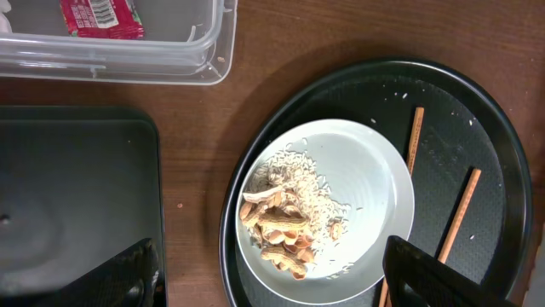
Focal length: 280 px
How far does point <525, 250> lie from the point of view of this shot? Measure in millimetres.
About 333 mm.
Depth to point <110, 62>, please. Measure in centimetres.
Estimated at 23.5 cm.
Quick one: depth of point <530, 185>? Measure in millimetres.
The depth is 327 mm.
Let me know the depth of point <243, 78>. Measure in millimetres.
Approximately 266 mm.
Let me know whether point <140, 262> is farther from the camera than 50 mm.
Yes
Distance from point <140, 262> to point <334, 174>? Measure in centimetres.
22.9 cm or so.
